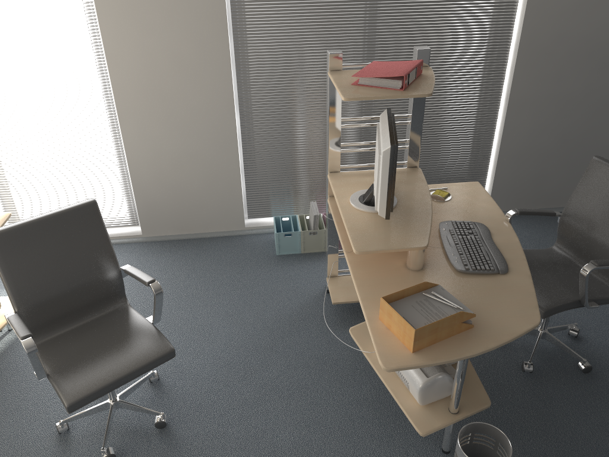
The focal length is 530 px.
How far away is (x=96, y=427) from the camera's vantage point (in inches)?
104

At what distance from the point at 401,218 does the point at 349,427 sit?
1064mm

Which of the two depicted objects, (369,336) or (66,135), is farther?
(66,135)

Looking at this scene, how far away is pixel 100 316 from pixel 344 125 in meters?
1.63

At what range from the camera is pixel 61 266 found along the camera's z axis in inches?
94.7

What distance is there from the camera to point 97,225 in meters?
2.50

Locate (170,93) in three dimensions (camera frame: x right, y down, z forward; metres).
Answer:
(-0.91, -0.91, 3.58)

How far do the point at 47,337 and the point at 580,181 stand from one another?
2.84 m

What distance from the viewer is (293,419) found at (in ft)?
8.72

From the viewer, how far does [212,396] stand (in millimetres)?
2792

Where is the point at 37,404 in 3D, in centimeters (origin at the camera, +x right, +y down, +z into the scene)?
(-140, 92, 277)

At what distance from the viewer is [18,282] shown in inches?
90.7

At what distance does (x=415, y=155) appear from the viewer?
3070mm

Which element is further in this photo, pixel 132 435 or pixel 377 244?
pixel 132 435

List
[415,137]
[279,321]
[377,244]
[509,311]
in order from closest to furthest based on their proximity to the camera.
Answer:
[509,311] → [377,244] → [415,137] → [279,321]

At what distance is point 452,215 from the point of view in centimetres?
293

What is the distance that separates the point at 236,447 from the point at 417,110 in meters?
1.99

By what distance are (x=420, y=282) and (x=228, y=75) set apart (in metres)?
2.01

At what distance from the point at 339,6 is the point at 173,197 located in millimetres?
1804

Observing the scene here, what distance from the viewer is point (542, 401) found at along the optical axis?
2730 millimetres

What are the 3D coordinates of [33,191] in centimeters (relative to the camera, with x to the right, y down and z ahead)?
(-201, -27, 390)

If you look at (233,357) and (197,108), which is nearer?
(233,357)

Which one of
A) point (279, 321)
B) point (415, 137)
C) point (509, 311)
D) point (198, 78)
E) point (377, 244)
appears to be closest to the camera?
point (509, 311)
